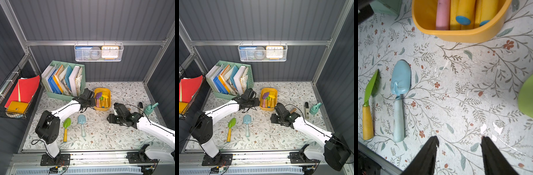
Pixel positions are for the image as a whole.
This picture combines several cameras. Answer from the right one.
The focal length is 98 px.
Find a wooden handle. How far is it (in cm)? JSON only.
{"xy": [368, 124], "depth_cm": 30.9}
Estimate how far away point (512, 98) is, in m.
0.171
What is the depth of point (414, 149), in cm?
25.9
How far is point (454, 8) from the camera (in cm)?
18.4
